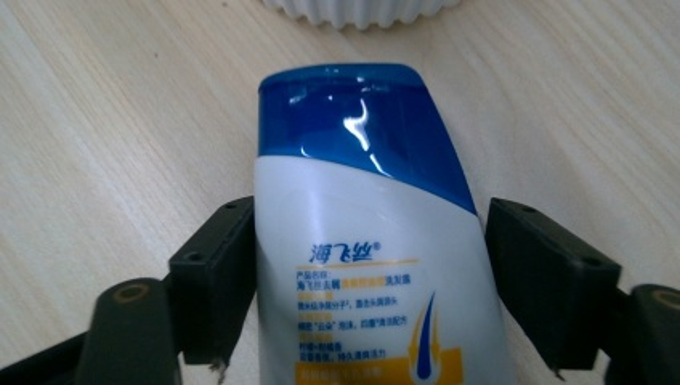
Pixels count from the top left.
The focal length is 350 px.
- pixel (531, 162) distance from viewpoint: 110 mm
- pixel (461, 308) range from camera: 75 mm
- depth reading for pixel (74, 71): 115 mm
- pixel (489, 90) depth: 113 mm
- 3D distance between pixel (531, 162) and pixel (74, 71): 152 mm
